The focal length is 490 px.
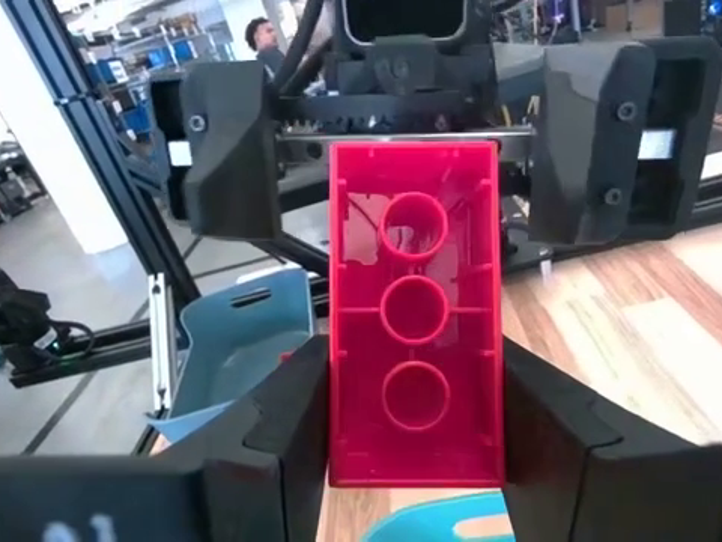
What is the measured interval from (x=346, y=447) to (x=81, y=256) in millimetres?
4753

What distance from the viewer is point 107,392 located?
2.249 m

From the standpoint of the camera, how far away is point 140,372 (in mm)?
2324

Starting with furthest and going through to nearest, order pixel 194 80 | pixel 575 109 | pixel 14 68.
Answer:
pixel 14 68
pixel 194 80
pixel 575 109

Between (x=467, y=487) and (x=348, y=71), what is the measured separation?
0.137 m

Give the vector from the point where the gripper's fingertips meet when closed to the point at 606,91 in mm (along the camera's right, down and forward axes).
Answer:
(55, -66, 17)

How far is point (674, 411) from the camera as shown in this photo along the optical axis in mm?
331

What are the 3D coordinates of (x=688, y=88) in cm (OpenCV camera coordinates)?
(9.8, -5.5, 14.5)

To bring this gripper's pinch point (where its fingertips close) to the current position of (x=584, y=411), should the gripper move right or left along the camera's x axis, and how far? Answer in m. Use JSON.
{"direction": "right", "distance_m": 0.023}

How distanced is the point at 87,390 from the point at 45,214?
3607mm

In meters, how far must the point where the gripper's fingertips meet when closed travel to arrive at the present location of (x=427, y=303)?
0.018

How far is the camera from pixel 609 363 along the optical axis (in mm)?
387

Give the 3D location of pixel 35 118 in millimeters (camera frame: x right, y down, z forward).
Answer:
(-2506, -1174, 3665)

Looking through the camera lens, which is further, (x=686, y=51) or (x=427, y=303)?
(x=686, y=51)

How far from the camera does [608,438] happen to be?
2.42 inches

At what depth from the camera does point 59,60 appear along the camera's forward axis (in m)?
0.454

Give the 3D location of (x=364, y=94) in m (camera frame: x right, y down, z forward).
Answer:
(0.001, -0.061, 0.167)

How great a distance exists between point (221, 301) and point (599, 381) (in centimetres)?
37.9

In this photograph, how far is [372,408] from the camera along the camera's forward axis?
0.312 ft

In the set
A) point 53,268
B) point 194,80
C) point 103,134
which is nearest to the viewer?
point 194,80

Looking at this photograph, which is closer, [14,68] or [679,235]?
[679,235]

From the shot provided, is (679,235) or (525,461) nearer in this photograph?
(525,461)

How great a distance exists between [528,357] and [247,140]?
0.313ft

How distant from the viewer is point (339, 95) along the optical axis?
0.546ft

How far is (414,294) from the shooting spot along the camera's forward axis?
0.098 m

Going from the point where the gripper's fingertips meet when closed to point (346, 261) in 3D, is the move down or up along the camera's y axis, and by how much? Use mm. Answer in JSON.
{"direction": "up", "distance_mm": 22}

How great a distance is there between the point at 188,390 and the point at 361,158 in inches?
16.35
